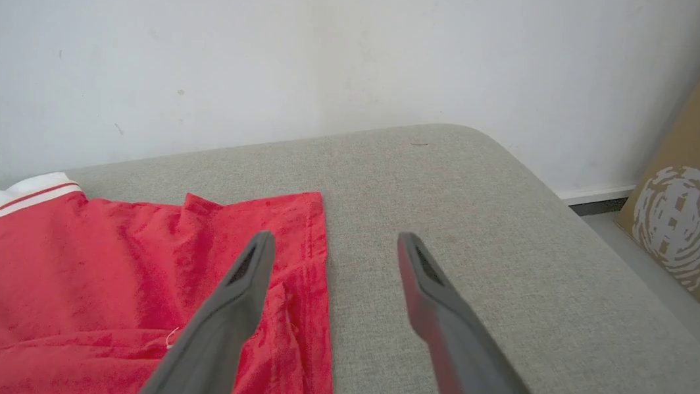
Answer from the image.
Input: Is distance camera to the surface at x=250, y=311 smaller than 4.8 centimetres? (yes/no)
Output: no
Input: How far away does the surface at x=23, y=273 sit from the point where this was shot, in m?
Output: Close to 0.252 metres.
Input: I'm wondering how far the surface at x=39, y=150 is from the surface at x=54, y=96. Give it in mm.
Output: It comes to 122 millimetres.
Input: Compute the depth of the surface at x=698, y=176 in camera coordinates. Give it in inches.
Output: About 22.6 inches from the camera.
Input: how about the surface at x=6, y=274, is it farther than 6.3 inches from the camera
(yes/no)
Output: yes
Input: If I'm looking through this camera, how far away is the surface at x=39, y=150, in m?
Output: That's 0.533 metres.
